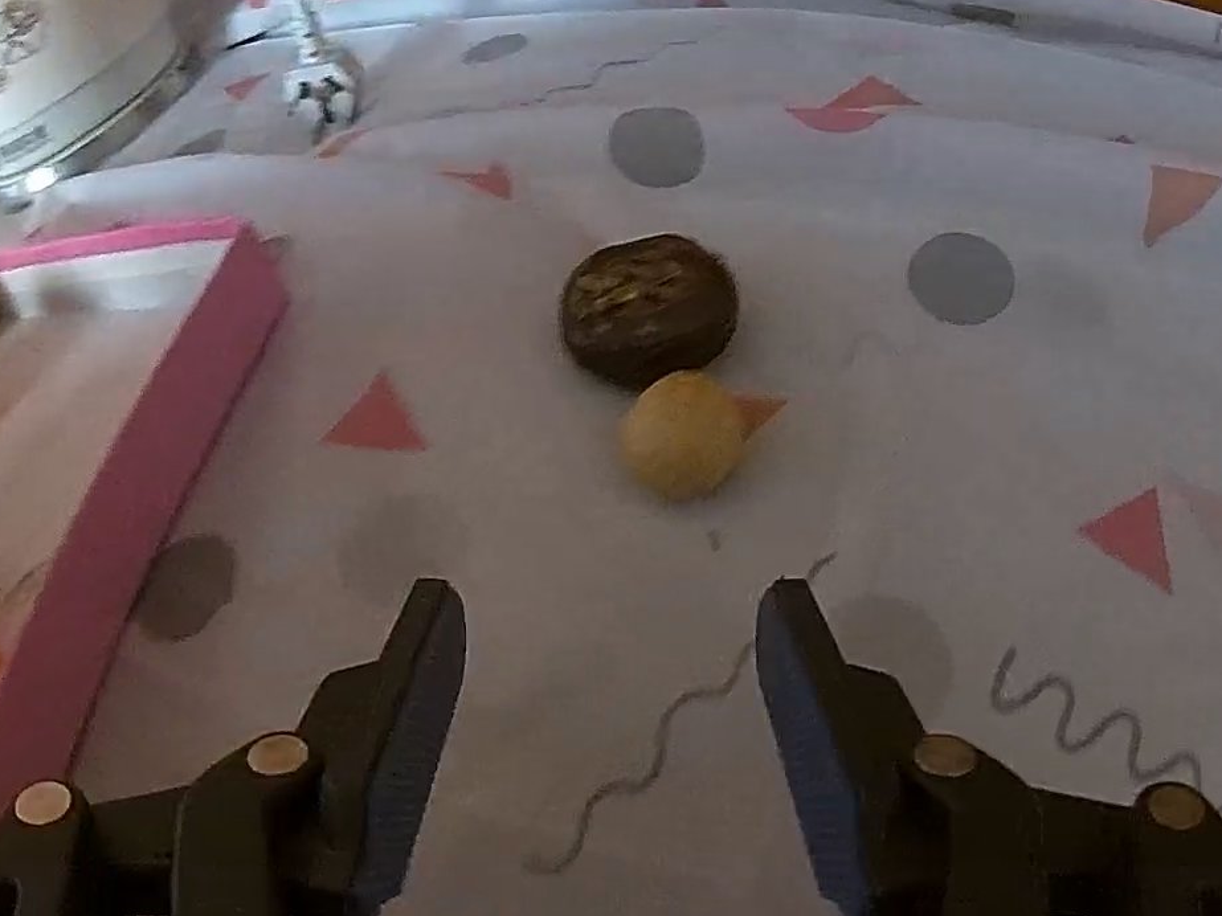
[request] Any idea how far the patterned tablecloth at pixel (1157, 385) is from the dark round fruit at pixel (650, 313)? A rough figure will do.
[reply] Approximately 5 inches.
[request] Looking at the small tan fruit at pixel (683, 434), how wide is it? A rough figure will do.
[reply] Approximately 1 inch.
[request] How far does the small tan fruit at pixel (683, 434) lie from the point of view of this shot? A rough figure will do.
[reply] Approximately 7 inches.
